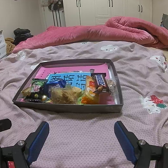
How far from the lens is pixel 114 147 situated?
149 millimetres

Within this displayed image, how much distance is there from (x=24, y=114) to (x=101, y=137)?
20.5cm

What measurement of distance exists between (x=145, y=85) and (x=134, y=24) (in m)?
0.80

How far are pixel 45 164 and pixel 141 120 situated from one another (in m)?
0.22

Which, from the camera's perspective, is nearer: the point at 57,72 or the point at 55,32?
the point at 57,72

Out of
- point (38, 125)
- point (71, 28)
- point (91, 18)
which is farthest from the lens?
point (91, 18)

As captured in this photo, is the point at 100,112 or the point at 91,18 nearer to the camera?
the point at 100,112

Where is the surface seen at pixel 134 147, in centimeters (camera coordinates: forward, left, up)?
(6.0, -4.2, -5.0)

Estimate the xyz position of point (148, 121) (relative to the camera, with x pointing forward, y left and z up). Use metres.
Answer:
(0.177, -0.150, -0.081)

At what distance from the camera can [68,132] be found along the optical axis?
0.625 feet

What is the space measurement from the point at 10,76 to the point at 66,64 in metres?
0.28

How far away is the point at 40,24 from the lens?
8.689ft

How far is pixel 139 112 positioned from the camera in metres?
0.20

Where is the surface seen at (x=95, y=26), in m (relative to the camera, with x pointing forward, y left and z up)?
(0.733, -0.094, 0.490)

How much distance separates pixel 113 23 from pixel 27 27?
7.995ft

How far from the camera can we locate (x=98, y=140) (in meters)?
0.17

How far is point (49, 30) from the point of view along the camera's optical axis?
1.31 meters

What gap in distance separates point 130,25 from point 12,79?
1043 mm

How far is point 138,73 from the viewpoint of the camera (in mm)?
314

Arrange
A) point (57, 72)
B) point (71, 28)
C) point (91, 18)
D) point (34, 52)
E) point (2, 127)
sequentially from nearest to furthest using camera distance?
point (2, 127), point (57, 72), point (34, 52), point (71, 28), point (91, 18)

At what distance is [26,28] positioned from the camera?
2039mm

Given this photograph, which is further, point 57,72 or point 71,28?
point 71,28

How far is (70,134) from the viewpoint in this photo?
7.35 inches
